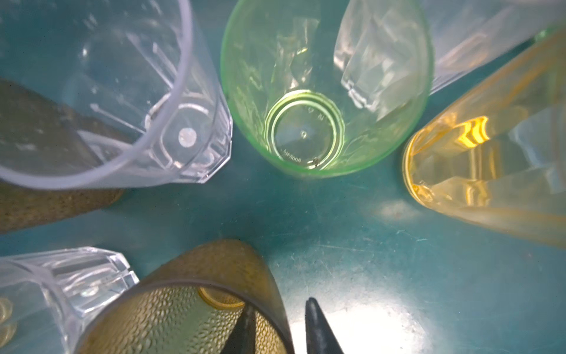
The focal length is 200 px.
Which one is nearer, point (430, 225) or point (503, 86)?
point (503, 86)

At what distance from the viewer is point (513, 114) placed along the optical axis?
71 mm

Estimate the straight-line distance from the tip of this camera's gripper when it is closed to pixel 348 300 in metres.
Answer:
0.075

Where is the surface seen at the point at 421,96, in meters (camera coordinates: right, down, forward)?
(0.049, -0.032, 0.068)

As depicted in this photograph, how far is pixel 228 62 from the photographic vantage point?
0.225 feet

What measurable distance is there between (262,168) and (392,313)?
0.447 feet

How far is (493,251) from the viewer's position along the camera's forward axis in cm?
14.2

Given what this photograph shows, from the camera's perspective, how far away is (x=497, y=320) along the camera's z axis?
0.462 feet

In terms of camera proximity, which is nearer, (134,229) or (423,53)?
(423,53)

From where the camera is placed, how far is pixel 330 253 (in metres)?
0.145

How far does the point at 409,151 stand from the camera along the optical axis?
13.7 cm

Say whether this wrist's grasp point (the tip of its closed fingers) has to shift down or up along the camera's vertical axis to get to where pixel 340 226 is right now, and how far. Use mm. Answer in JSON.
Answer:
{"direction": "up", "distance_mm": 29}

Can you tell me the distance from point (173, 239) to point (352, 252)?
133 mm

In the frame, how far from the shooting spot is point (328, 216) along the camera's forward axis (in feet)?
0.478

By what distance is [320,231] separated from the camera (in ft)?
0.478

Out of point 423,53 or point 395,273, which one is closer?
point 423,53

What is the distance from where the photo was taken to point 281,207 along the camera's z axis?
147mm

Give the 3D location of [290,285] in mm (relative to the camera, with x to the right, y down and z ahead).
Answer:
(9, 62, 145)

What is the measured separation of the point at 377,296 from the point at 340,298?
0.026m

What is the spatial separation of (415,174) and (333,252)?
74mm

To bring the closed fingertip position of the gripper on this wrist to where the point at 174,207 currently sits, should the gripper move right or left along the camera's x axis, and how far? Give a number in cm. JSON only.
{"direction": "left", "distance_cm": 7.7}

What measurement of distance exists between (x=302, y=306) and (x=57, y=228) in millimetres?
193

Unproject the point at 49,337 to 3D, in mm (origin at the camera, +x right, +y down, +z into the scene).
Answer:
(-173, 100, 148)

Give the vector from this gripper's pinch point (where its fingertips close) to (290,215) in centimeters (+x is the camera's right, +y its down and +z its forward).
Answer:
(0.9, -3.6, 5.3)

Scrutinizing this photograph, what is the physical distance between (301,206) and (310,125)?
0.185ft
